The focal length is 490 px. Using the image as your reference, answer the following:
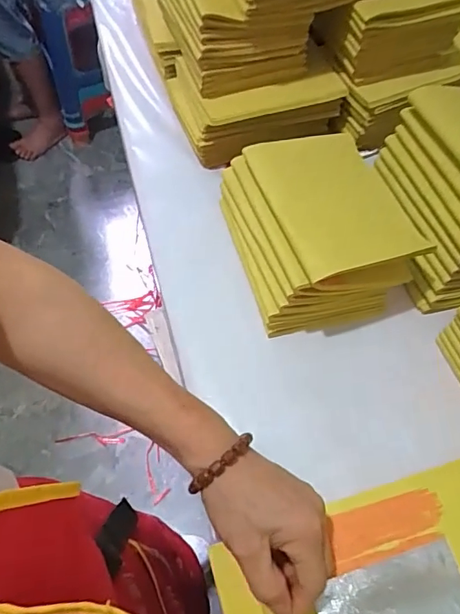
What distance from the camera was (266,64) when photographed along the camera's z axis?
51.8 centimetres

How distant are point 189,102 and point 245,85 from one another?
67 mm

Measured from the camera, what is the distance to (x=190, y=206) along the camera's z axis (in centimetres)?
56.5

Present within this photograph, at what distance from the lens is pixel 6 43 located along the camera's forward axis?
1.644m

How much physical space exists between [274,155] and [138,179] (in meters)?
0.180

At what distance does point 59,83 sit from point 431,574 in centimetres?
184.9

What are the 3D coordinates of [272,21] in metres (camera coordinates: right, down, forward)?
(0.042, -0.277, 0.481)

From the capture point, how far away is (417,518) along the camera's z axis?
0.357 m

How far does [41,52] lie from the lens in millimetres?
1692

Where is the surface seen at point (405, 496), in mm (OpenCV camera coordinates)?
(130, 141, 365)

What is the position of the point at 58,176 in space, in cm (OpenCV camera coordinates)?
(-63.3, -48.0, 182.4)

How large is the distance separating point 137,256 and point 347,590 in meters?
1.463

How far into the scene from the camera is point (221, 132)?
1.729 feet

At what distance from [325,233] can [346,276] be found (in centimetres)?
4.2

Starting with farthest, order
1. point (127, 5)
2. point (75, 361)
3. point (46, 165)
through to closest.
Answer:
point (46, 165) > point (127, 5) > point (75, 361)

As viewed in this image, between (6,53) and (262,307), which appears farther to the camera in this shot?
(6,53)

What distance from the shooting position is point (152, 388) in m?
0.315

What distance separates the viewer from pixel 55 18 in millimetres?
1567

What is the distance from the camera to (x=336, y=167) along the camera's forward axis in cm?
45.0

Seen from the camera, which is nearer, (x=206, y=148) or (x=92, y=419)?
(x=206, y=148)

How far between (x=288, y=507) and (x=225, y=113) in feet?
1.286

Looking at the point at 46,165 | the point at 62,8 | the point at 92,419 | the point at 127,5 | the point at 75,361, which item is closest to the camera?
the point at 75,361

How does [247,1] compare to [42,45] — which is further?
[42,45]
